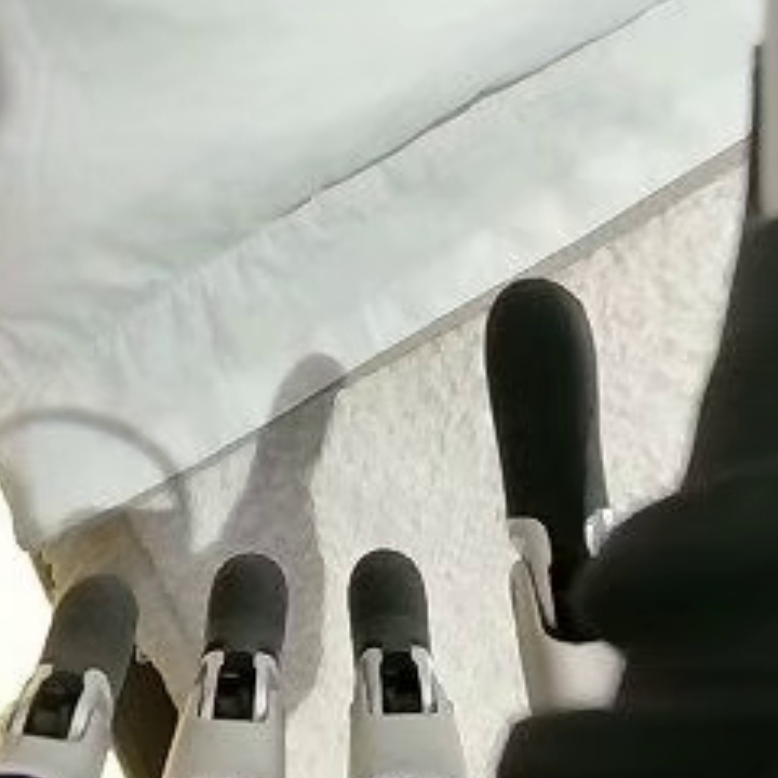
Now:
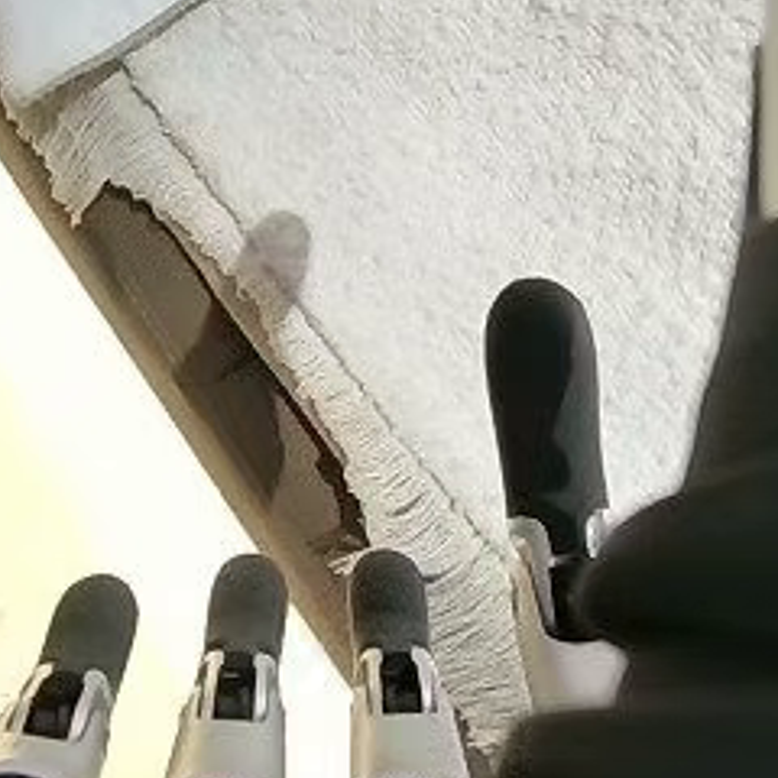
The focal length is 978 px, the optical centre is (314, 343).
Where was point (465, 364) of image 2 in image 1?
out of view
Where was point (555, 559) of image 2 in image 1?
on the gripper
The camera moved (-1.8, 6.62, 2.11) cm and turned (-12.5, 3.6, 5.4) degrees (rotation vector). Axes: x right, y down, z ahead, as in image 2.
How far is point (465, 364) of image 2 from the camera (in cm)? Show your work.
Match in image 1: out of view, so can't triangulate
Depth ≈ 22.9 cm
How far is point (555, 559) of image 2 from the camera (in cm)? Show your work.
Match in image 1: it moves with the camera, so can't triangulate
Depth ≈ 10.5 cm
